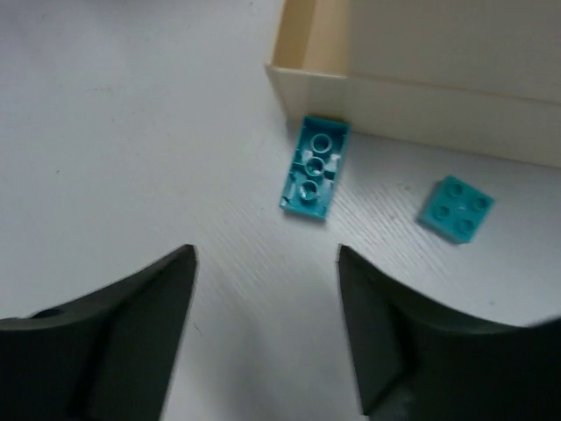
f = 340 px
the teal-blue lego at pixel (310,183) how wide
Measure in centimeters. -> 3.1 cm.
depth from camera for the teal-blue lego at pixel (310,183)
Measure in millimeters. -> 222 mm.
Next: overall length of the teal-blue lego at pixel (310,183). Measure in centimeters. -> 6.3 cm.
